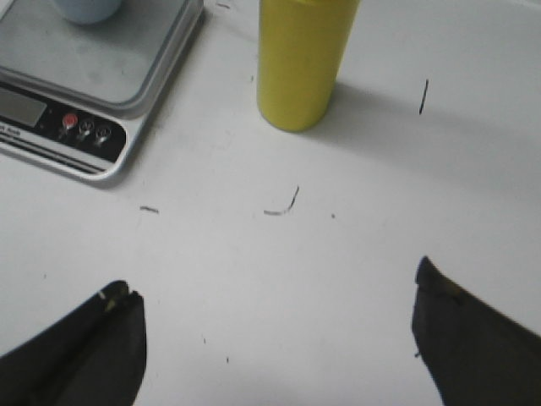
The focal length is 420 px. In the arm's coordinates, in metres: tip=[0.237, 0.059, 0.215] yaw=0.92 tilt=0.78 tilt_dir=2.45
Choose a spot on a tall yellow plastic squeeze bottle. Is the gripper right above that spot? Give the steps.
Tall yellow plastic squeeze bottle: at (303, 33)
Spot straight below the gripper: (268, 352)
Gap right in the picture: about 0.021 m
Gap up in the picture: about 0.177 m
Picture right, in the arm's axes = (cos(yaw), sin(yaw)) = (cos(0.92), sin(0.92)) = (0.606, 0.796)
Picture up, in the arm's axes = (-sin(yaw), cos(yaw)) = (-0.796, 0.606)
Move = gap right * picture right + gap up * picture up = 0.021 * (0.606, 0.796) + 0.177 * (-0.796, 0.606) = (-0.128, 0.124) m
New position = tip + move = (0.237, 0.059) + (-0.128, 0.124) = (0.109, 0.183) m
Distance to move = sqrt((-0.128)^2 + 0.124^2) = 0.178 m
Lined up (within 0.02 m)? 0.178 >= 0.02, so no
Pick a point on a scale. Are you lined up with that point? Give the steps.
Scale: at (81, 86)
Spot straight below the gripper: (268, 352)
Gap right in the picture: about -0.146 m
Gap up in the picture: about 0.195 m
Picture right, in the arm's axes = (cos(yaw), sin(yaw)) = (cos(0.92), sin(0.92)) = (0.606, 0.796)
Picture up, in the arm's axes = (-sin(yaw), cos(yaw)) = (-0.796, 0.606)
Move = gap right * picture right + gap up * picture up = -0.146 * (0.606, 0.796) + 0.195 * (-0.796, 0.606) = (-0.244, 0.002) m
New position = tip + move = (0.237, 0.059) + (-0.244, 0.002) = (-0.007, 0.061) m
Distance to move = sqrt((-0.244)^2 + 0.002^2) = 0.244 m
Lined up (within 0.02 m)? 0.244 >= 0.02, so no
